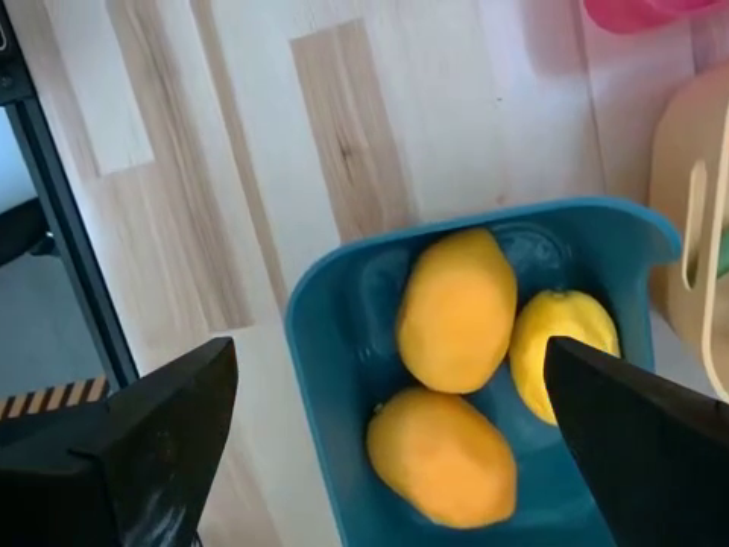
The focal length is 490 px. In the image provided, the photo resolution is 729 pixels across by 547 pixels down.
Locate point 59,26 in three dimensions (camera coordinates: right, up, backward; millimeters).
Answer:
(-158, 128, -249)

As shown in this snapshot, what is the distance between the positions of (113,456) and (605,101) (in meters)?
0.245

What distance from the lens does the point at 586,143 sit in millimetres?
237

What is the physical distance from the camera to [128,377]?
0.961 feet

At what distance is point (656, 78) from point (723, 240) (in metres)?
0.080

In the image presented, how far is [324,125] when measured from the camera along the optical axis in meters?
0.247

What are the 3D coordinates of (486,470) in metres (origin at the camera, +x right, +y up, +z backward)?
(0.056, -0.090, -0.226)

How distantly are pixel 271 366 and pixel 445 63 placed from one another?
7.26 inches

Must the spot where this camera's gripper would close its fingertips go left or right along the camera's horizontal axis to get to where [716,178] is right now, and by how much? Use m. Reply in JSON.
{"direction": "right", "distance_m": 0.108}

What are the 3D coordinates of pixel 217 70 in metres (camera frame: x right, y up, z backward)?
(-0.074, 0.102, -0.246)

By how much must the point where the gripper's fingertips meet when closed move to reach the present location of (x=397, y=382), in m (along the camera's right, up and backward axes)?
(0.011, -0.040, -0.160)

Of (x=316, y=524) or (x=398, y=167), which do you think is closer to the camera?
(x=398, y=167)

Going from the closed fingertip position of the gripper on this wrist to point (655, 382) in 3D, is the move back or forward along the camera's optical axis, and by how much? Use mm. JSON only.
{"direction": "back", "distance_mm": 26}

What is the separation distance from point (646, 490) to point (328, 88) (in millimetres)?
216

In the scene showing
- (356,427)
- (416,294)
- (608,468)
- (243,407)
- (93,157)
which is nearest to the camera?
(608,468)

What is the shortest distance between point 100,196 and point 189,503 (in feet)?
0.770

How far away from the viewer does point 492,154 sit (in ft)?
0.794

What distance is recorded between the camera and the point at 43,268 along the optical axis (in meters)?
1.194

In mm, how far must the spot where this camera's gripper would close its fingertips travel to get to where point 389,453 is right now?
139

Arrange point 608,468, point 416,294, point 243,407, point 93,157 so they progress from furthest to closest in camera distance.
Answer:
point 243,407 → point 93,157 → point 416,294 → point 608,468

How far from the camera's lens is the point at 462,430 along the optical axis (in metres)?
0.229

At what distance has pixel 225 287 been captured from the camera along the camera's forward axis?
10.77 inches

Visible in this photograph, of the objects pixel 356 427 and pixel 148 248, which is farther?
pixel 148 248

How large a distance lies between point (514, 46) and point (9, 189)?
20.24 inches

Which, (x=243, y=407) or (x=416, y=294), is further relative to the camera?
(x=243, y=407)

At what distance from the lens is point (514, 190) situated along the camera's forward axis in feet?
0.804

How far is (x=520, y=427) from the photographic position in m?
0.270
